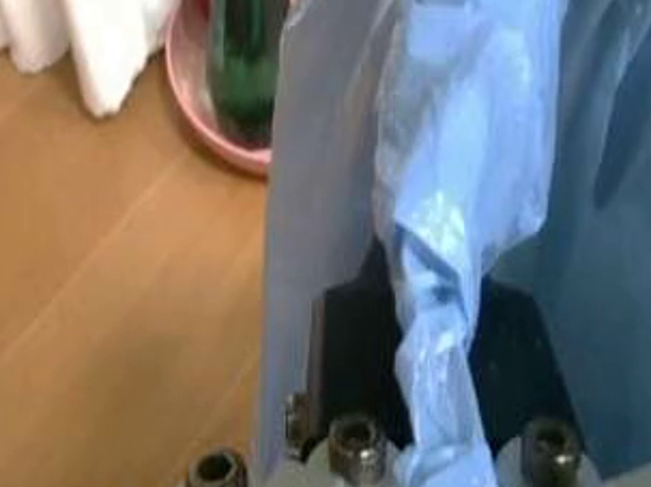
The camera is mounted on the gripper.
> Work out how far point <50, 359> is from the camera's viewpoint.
50.4 cm
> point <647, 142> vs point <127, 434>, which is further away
Point <127, 434>
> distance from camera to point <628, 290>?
21.9 cm
